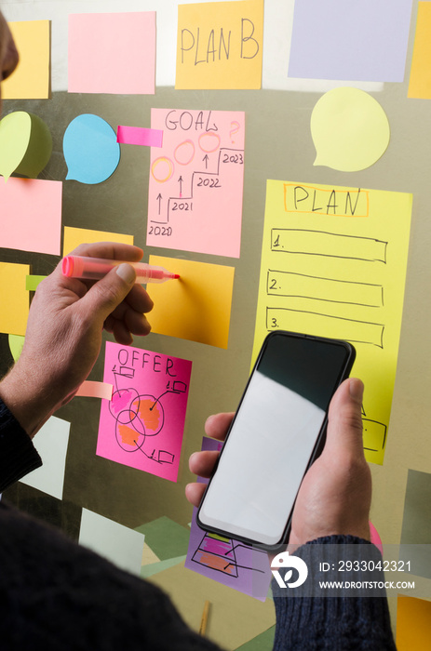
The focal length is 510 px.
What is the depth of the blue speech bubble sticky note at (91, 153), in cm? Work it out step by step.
Endpoints: (92, 114), (92, 184)
Real size ≈ 8.6 cm
Size in the image = 184 - 114 = 70 px
Depth = focal length * real size / size in the image = 510 * 8.6 / 70 = 62.7 cm
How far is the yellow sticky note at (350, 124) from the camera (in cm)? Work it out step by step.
Endpoints: (350, 87), (350, 172)
Real size ≈ 7.7 cm
Size in the image = 172 - 87 = 85 px
Depth = focal length * real size / size in the image = 510 * 7.7 / 85 = 46.2 cm
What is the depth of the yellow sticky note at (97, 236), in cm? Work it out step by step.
Endpoints: (63, 241), (133, 241)
Real size ≈ 8.9 cm
Size in the image = 133 - 63 = 70 px
Depth = focal length * real size / size in the image = 510 * 8.9 / 70 = 64.8 cm
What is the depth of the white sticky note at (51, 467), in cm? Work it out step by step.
Endpoints: (63, 419), (41, 491)
Real size ≈ 10.6 cm
Size in the image = sqrt((63 - 41)^2 + (491 - 419)^2) = 75 px
Depth = focal length * real size / size in the image = 510 * 10.6 / 75 = 72.1 cm
